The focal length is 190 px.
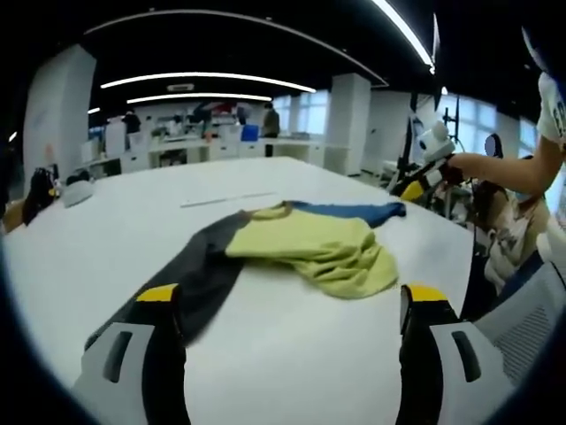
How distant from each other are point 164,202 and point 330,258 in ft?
1.56

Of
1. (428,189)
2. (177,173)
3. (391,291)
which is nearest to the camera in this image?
(391,291)

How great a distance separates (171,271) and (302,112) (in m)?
6.03

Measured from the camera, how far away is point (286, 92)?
5479mm

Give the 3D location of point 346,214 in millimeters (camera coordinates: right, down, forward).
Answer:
(142, 14, 464)

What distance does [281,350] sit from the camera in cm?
15.3

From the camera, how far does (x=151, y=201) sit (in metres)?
0.45

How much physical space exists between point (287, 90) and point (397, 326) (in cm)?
665.1

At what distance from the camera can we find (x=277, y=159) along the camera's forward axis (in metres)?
1.19

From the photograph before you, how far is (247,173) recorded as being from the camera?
2.642ft

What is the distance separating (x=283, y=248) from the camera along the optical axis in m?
0.27

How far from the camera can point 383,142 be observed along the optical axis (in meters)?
4.10

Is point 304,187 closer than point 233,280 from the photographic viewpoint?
No

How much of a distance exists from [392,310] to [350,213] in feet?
0.99

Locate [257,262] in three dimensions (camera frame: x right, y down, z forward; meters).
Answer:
(-0.051, 0.083, 0.284)

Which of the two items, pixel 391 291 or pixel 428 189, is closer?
pixel 391 291

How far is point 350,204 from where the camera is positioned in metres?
0.55

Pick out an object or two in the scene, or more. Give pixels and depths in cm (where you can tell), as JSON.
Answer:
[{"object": "white table", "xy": [106, 230]}, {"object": "blue sleeve", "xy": [354, 211], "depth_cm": 49.0}, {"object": "dark grey sleeve", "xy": [199, 275], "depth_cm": 22.9}, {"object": "grey mesh chair", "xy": [531, 310]}]
